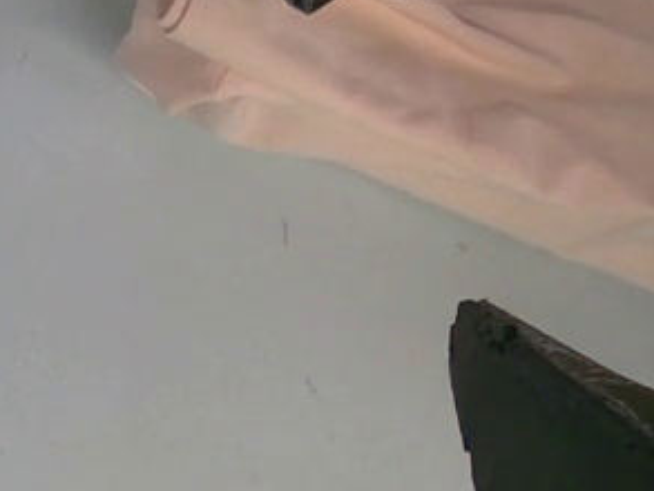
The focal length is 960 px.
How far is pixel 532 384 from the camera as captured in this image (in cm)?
12.2

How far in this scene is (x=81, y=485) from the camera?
37.1 centimetres

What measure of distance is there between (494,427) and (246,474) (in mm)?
292

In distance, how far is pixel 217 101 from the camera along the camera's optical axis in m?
0.350

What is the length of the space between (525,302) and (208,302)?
18.2cm

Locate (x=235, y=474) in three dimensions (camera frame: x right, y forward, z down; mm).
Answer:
(-40, 409, 97)

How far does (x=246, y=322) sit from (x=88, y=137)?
106 mm

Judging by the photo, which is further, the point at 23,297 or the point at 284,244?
the point at 284,244

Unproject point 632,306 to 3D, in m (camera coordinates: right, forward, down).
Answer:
(0.164, 0.557, 0.033)

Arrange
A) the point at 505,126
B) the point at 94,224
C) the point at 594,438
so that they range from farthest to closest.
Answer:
the point at 505,126 > the point at 94,224 > the point at 594,438

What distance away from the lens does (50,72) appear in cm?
38.4

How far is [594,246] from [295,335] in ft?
0.595

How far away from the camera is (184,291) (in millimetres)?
406

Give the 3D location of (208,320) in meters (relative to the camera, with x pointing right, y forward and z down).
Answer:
(-0.052, 0.411, 0.032)

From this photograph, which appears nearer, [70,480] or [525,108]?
[70,480]

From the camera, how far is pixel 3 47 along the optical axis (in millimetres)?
374

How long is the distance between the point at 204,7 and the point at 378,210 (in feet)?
0.545

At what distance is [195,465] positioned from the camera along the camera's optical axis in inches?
15.71

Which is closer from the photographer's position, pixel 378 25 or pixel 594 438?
pixel 594 438

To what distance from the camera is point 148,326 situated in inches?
15.56

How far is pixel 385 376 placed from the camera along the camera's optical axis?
0.459 meters

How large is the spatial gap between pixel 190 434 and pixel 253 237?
0.296ft

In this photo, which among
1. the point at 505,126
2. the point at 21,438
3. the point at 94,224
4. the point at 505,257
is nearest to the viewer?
the point at 21,438
